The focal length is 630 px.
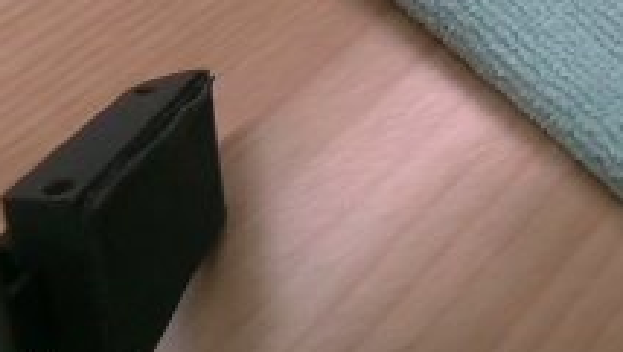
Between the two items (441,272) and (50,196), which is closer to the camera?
(50,196)

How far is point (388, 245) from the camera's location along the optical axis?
0.332ft

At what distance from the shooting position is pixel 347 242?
0.336 ft

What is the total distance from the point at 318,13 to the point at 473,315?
0.195 ft

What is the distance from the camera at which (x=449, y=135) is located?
105mm

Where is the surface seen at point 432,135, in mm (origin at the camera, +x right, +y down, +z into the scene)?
(21, -7, 106)

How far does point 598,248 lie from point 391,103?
0.042m

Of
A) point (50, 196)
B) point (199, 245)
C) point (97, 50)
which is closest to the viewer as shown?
point (50, 196)

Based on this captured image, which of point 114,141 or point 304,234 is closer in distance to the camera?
point 114,141

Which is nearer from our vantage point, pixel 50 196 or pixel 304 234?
pixel 50 196

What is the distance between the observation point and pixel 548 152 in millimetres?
99

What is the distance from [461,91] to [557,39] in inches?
0.80

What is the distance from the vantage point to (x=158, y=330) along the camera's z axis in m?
0.079

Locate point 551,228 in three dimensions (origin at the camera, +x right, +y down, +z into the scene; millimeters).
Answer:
(39, 9, 98)

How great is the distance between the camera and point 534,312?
9.5cm

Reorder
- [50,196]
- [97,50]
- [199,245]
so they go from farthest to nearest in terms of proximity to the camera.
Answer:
[97,50], [199,245], [50,196]

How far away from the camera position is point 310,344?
0.098 m

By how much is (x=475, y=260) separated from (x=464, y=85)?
30 mm

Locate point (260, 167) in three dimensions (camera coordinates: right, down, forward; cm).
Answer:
(-0.8, -0.2, 10.8)

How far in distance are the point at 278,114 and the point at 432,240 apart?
0.034 metres

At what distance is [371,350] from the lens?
97 millimetres

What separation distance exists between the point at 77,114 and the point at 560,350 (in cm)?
8.8

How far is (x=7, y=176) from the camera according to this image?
0.114m
